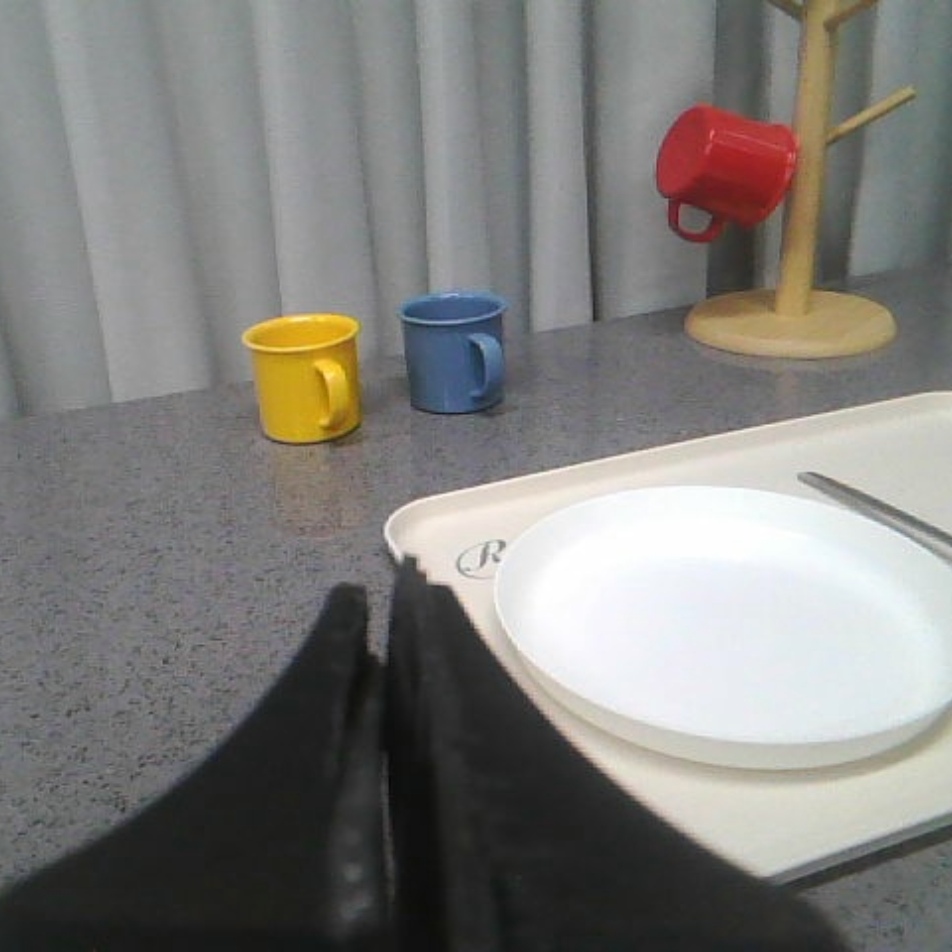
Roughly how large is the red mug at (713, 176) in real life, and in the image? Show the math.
True size ≈ 9.4 cm
Edges: (656, 161), (783, 195)
Size in pixels = √((783 - 656)² + (195 - 161)²) = 131 px
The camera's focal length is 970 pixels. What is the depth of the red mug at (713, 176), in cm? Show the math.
Depth = focal length × true size / size in pixels = 970 × 9.4 / 131 = 69.6 cm
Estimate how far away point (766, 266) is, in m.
0.871
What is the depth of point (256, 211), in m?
0.740
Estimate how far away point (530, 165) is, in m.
0.780
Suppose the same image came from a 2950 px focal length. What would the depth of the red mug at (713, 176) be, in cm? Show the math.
Depth = focal length × true size / size in pixels = 2950 × 9.4 / 131 = 211.7 cm
